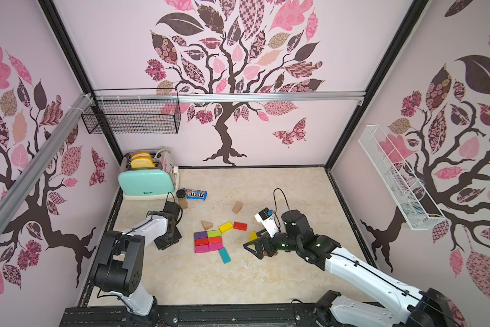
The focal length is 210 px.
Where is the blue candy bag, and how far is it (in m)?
(192, 194), 1.100 m
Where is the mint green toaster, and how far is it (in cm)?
(146, 173), 97.0 cm
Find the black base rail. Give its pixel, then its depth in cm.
(322, 319), 66.9 cm
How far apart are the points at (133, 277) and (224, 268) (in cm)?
47.4
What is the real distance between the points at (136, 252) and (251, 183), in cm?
79.0
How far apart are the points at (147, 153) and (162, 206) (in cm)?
26.7
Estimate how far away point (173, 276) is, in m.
0.86
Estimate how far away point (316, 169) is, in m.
1.23
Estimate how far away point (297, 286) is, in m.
0.83
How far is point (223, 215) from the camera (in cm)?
103.9
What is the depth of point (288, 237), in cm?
66.4
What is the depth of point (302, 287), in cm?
82.2
